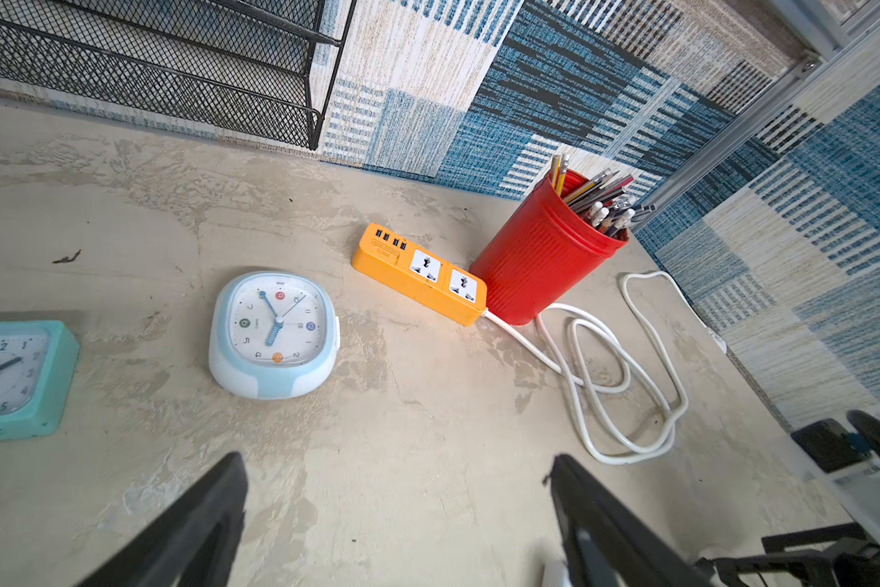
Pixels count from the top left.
**Question:** I need to know whether the red pencil cup is less than 10 cm from the hand's fingertips. Return JSON.
**Answer:** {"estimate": false}

**Question:** I need to know whether the white-blue clock at (274, 336) is less than 10 cm from the hand's fingertips. Return JSON.
**Answer:** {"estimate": false}

**Question:** I need to know whether the small teal square clock at (8, 363) is less than 13 cm from the hand's fingertips. Return JSON.
**Answer:** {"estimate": false}

